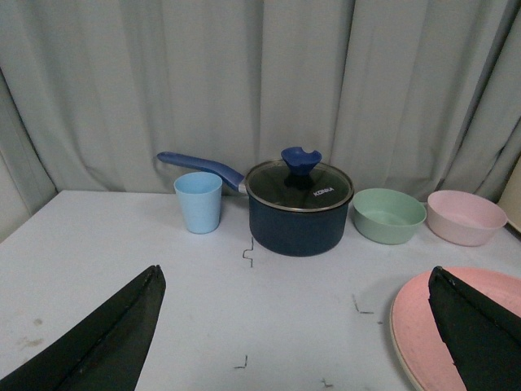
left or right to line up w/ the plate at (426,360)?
For the plate at (426,360), it's right.
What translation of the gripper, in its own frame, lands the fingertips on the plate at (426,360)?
Go 16.7 cm to the right, 24.8 cm down and 13.3 cm forward.
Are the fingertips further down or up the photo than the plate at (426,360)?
The fingertips are further up in the photo.
